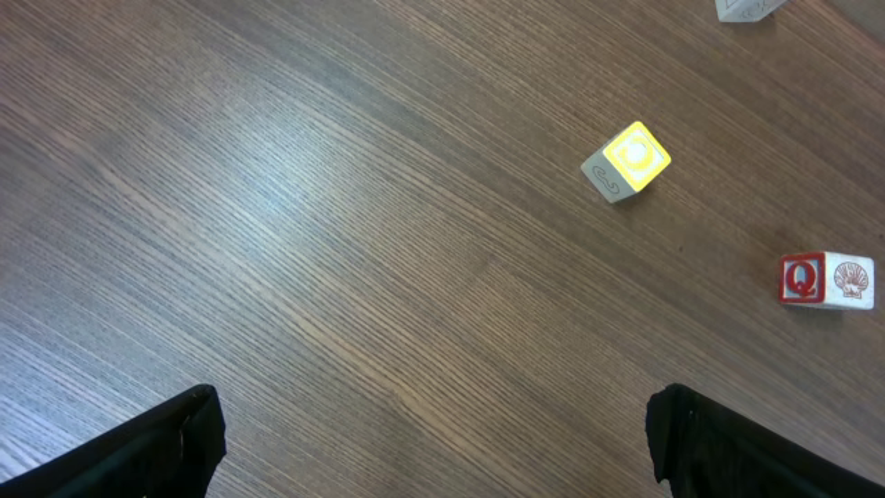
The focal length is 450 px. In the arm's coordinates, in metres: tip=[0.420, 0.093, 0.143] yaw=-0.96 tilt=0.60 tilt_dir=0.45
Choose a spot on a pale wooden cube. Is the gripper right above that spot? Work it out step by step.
Pale wooden cube: at (827, 278)
Where the gripper would land: (411, 350)
Gap right in the picture ≈ 0.231 m
Gap up in the picture ≈ 0.042 m
Picture right, in the arm's axes = (cos(yaw), sin(yaw)) = (cos(-0.96), sin(-0.96)) = (0.574, -0.819)
Picture up, in the arm's axes = (-sin(yaw), cos(yaw)) = (0.819, 0.574)
Move = gap right × picture right + gap up × picture up = 0.231 × (0.574, -0.819) + 0.042 × (0.819, 0.574) = (0.167, -0.165) m
New position = tip + move = (0.420, 0.093) + (0.167, -0.165) = (0.587, -0.072) m
Distance to move = √(0.167² + (-0.165)²) = 0.235 m
Lined up (within 0.02 m)? 0.235 ≥ 0.02, so no
